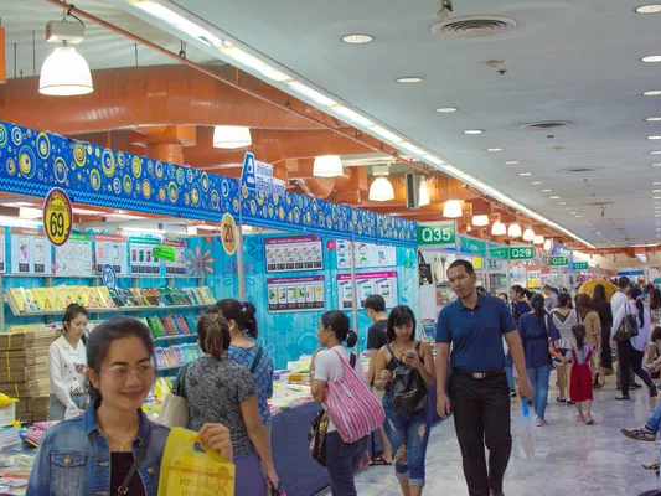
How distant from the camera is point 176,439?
2.38m

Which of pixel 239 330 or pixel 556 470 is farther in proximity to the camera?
pixel 556 470

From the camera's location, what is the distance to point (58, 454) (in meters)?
2.37

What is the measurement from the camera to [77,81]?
22.3 ft

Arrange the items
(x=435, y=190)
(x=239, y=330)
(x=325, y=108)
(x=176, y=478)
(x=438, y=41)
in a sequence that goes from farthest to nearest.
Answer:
(x=435, y=190)
(x=325, y=108)
(x=438, y=41)
(x=239, y=330)
(x=176, y=478)

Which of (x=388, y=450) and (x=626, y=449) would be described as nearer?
(x=388, y=450)

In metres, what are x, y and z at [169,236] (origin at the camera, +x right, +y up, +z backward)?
(-1.86, 0.14, -11.51)

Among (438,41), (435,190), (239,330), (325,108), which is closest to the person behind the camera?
(239,330)

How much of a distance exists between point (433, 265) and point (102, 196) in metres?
8.63

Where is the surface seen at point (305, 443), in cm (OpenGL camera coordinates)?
(-18, -146, -742)

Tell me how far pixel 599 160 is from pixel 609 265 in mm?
57328

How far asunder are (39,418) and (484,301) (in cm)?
369

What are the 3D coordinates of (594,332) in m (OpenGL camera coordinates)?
(3.28, -1.05, -12.30)

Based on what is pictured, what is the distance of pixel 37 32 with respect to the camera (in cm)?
949

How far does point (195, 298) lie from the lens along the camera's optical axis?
11.5 m

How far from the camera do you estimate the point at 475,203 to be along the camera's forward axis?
23.7 meters

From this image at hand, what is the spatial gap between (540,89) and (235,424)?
4.24 m

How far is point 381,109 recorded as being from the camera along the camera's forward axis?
8160mm

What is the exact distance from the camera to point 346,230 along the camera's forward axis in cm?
1067

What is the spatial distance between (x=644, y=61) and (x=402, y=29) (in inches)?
77.2

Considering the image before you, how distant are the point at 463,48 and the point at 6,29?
5.04 meters

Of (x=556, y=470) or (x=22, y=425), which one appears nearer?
(x=22, y=425)

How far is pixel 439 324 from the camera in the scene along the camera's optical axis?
6457mm
